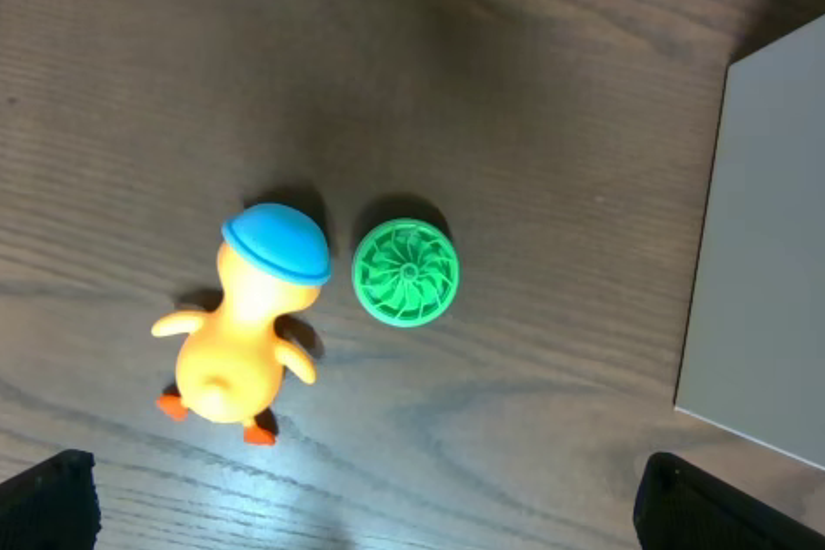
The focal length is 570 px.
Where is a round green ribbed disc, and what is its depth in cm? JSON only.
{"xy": [408, 261], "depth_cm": 26.8}
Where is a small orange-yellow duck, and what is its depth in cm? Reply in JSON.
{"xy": [237, 357], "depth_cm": 25.3}
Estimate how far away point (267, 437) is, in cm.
28.6
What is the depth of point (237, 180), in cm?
29.2
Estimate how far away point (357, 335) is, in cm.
29.5
